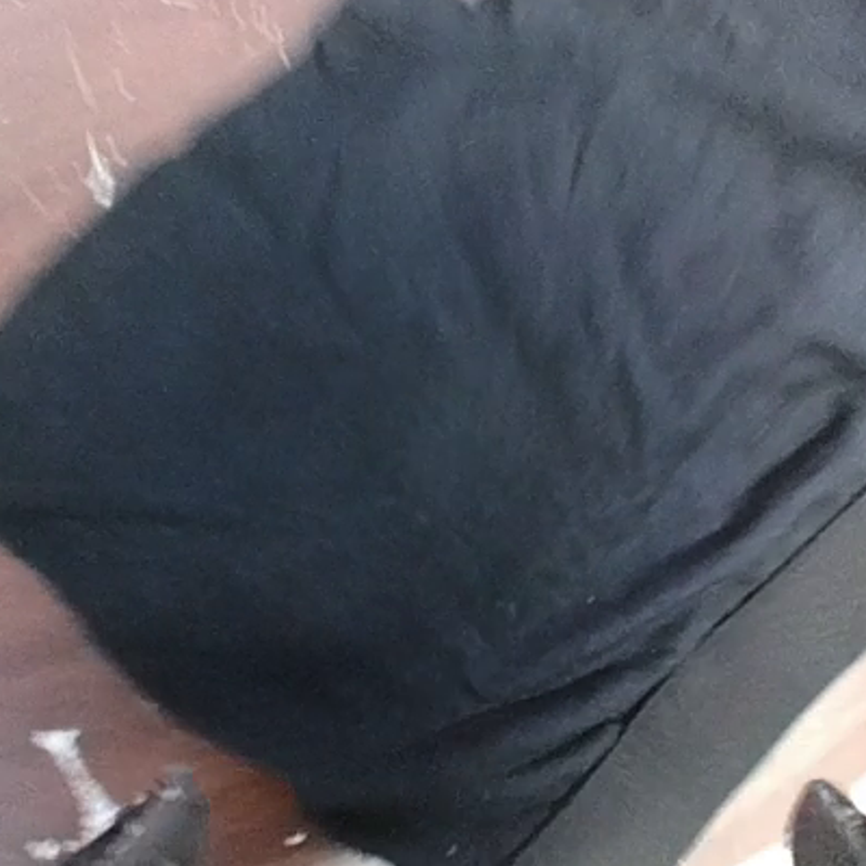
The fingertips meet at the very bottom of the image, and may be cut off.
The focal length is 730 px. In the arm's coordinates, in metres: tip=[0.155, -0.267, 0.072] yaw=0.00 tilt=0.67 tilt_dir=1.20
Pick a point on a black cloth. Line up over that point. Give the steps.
Black cloth: pixel (462, 382)
Going straight down, the gripper lands at: (420, 739)
Gap right in the image ≈ 0.009 m
Gap up in the image ≈ 0.083 m
Image right, in the arm's axes = (cos(yaw), sin(yaw)) = (cos(0.00), sin(0.00)) = (1.000, 0.000)
Image up, in the arm's axes = (-sin(yaw), cos(yaw)) = (0.000, 1.000)
Move = gap right × image right + gap up × image up = 0.009 × (1.000, 0.000) + 0.083 × (0.000, 1.000) = (0.009, 0.083) m
New position = tip + move = (0.155, -0.267) + (0.009, 0.083) = (0.164, -0.184) m
Distance to move = √(0.009² + 0.083²) = 0.083 m
Lined up before moving (within 0.02 m)? 0.083 ≥ 0.02, so no
